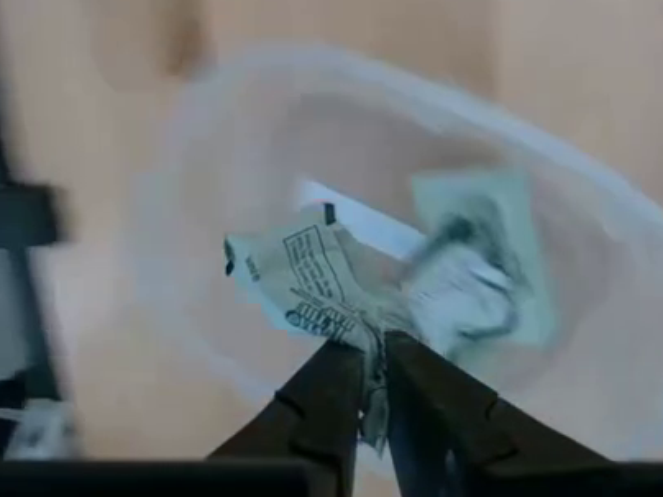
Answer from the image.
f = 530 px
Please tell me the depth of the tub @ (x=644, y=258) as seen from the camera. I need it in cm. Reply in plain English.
Roughly 15.9 centimeters.
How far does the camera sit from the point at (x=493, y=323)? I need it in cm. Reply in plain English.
The depth is 14.4 centimeters.
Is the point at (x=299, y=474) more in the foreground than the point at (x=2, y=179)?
yes
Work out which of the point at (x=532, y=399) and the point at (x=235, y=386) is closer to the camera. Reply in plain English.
That's the point at (x=532, y=399).
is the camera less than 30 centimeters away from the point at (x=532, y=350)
yes
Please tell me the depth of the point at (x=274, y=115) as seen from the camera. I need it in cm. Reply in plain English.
The depth is 17.8 centimeters.
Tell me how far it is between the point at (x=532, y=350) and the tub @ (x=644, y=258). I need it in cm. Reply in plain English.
That's roughly 4.4 centimeters.
